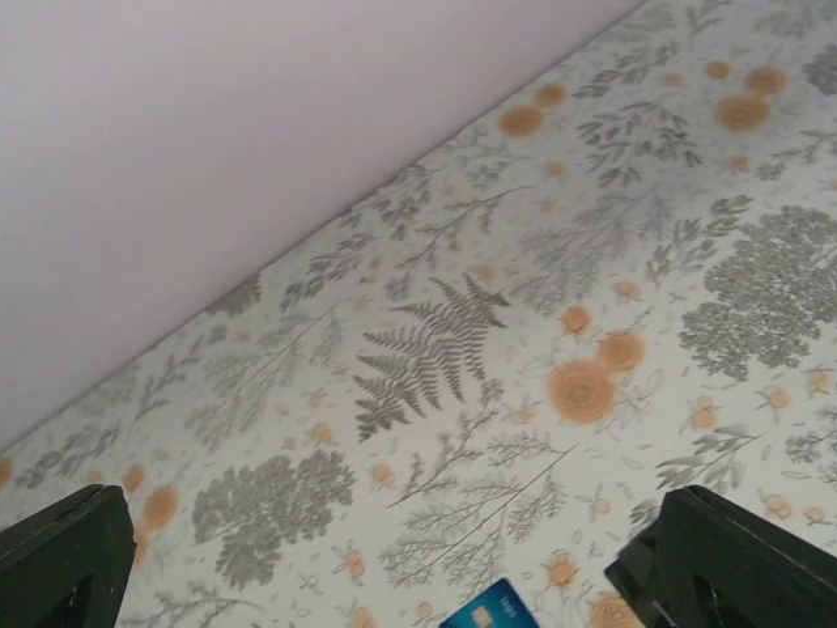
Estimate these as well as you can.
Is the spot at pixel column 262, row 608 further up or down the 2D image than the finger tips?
down
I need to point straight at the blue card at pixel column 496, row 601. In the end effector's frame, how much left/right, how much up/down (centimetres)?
right by 6.5 cm; down by 24.1 cm
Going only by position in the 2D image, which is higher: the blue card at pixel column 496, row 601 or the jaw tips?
the jaw tips
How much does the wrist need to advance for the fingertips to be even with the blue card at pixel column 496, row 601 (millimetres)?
172 mm
